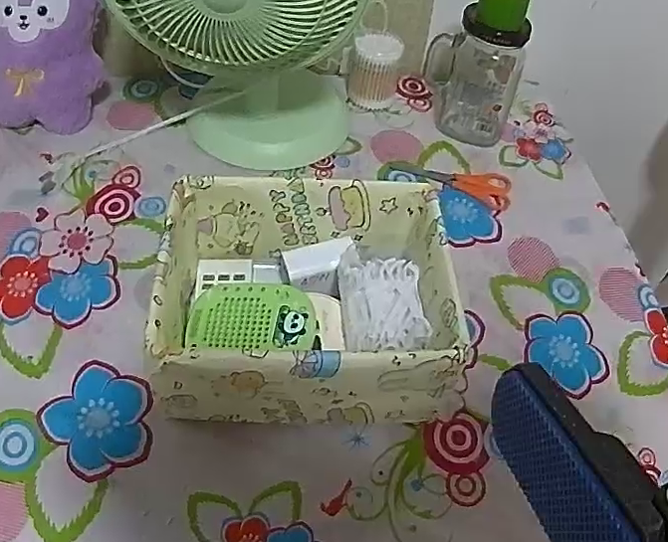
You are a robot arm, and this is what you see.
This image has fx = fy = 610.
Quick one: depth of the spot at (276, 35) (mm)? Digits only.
438
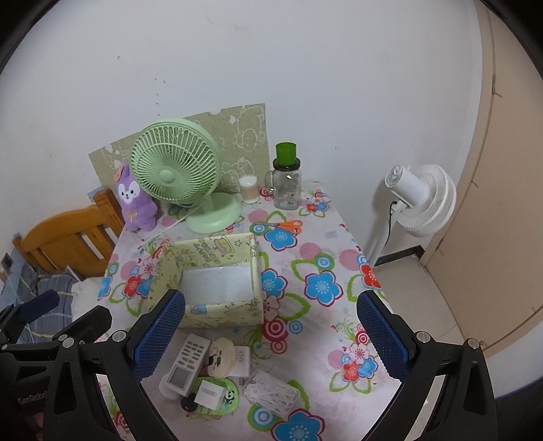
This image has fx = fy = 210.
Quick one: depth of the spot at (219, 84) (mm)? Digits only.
446
